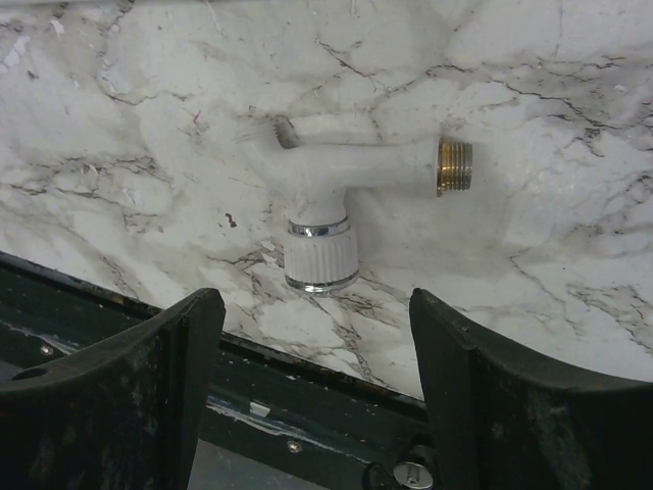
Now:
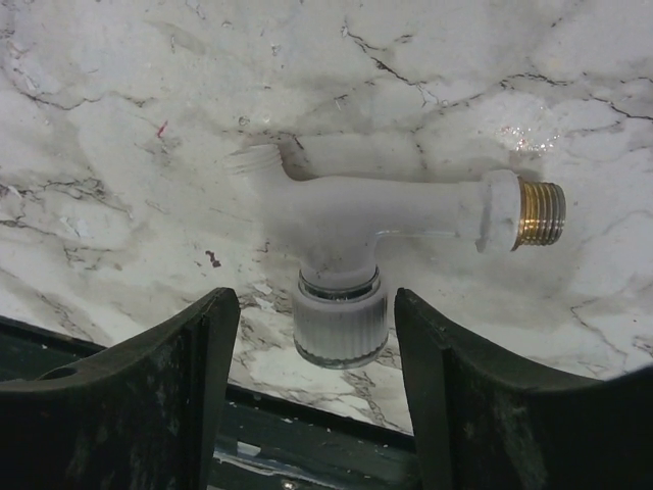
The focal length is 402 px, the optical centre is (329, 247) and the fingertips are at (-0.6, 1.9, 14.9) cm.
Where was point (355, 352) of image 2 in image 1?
[327, 277]
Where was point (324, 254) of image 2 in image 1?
[303, 198]
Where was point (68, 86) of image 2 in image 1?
[136, 88]
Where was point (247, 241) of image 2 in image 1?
[255, 204]
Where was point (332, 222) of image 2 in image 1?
[308, 174]
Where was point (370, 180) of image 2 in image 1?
[338, 146]
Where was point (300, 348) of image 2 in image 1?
[288, 278]
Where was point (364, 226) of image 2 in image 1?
[332, 177]
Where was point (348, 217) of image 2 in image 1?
[320, 170]
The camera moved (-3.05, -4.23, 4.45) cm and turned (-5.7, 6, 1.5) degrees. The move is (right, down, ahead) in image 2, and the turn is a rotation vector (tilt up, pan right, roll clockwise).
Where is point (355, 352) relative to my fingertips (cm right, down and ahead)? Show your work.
Match in image 1: (327, 277)
Lens distortion: small
Without the rotation = (327, 277) rotated by (5.7, -6, -1.5) degrees = (285, 238)
Disparity in y = 238 - 352 = -114 px
Pixels from centre = 238 - 247 = -9 px
Depth = (focal length · move down - pixels from centre · move ahead) / disparity = (402 · (-4.23) - (-9) · 4.45) / (-114) = (-1700.46 - (-40.05)) / (-114) = -1660.41 / (-114) = 14.6 cm
Right of the camera = (x - centre x) · depth / focal length = (355 - 329) · 14.6 / 402 = 0.9 cm
Down from the camera = (y - centre y) · depth / focal length = (352 - 247) · 14.6 / 402 = 3.8 cm
Offset = (right, down, depth) - fingertips = (0.9, 3.8, 14.6) - (-0.6, 1.9, 14.9) = (1.5, 1.9, -0.3) cm
Is that point where the fingertips would close? maybe
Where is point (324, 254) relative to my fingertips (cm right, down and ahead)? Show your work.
Match in image 1: (303, 198)
Lens distortion: small
Without the rotation = (303, 198) rotated by (5.7, -6, -1.5) degrees = (258, 157)
Disparity in y = 157 - 254 = -97 px
Pixels from centre = 157 - 247 = -90 px
Depth = (focal length · move down - pixels from centre · move ahead) / disparity = (402 · (-4.23) - (-90) · 4.45) / (-97) = (-1700.46 - (-400.5)) / (-97) = -1299.96 / (-97) = 13.4 cm
Right of the camera = (x - centre x) · depth / focal length = (324 - 329) · 13.4 / 402 = -0.2 cm
Down from the camera = (y - centre y) · depth / focal length = (254 - 247) · 13.4 / 402 = 0.2 cm
Offset = (right, down, depth) - fingertips = (-0.2, 0.2, 13.4) - (-0.6, 1.9, 14.9) = (0.4, -1.7, -1.5) cm
Is that point where the fingertips would close? no
